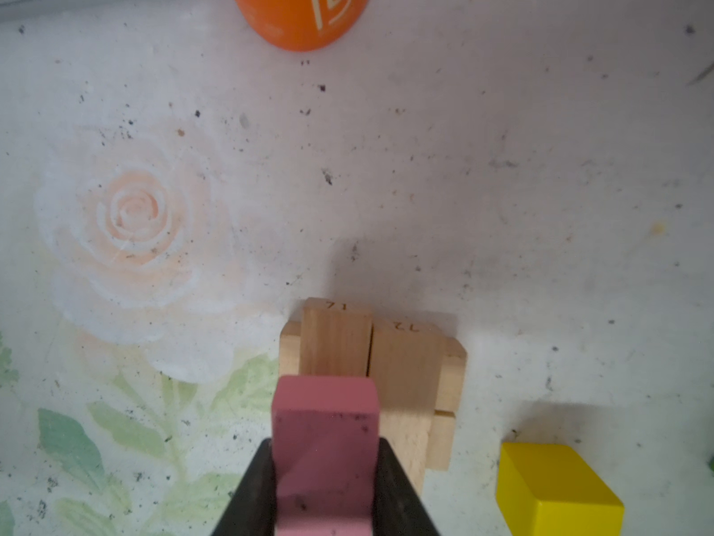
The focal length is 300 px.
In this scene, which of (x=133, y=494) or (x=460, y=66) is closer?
(x=460, y=66)

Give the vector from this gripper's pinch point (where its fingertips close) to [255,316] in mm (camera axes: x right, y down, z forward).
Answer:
(-36, -34, 41)

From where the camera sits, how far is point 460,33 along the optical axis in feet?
0.381

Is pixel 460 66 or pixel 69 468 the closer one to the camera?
pixel 460 66

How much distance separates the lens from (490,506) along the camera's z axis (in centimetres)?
14.8

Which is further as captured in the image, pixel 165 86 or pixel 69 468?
pixel 69 468

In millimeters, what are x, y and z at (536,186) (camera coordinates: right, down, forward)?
(67, -29, 125)

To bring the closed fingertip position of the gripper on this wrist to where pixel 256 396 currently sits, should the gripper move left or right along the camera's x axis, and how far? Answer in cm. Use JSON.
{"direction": "left", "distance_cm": 3.8}

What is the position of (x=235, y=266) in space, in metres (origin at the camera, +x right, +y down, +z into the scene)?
(-0.055, 0.000, 0.128)

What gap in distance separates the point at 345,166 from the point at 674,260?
0.429 feet

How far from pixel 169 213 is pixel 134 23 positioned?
6.8 cm

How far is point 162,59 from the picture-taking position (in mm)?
115

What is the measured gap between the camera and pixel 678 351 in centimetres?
13.6

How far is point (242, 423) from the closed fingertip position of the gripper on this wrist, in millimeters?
70

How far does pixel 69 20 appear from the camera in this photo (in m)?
0.112

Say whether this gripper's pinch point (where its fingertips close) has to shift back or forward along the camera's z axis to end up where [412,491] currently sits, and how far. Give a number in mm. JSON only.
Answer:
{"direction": "back", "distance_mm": 21}

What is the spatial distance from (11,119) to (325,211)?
14.2 cm

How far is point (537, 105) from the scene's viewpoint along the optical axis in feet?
0.395

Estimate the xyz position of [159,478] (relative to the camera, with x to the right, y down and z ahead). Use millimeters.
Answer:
(-107, 106, 146)

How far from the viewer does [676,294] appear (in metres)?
0.132

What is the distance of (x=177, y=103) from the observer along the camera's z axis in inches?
4.63

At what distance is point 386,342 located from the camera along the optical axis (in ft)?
0.343

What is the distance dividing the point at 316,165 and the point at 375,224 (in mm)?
33

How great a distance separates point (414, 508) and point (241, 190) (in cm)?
11.6
